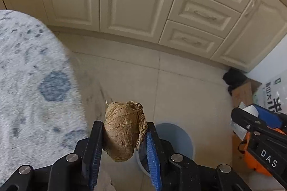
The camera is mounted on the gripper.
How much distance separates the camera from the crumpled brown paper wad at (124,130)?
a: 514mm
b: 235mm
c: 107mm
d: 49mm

c

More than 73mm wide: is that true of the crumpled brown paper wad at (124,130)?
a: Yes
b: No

b

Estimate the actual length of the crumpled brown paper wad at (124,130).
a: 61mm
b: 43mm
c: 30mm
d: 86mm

b

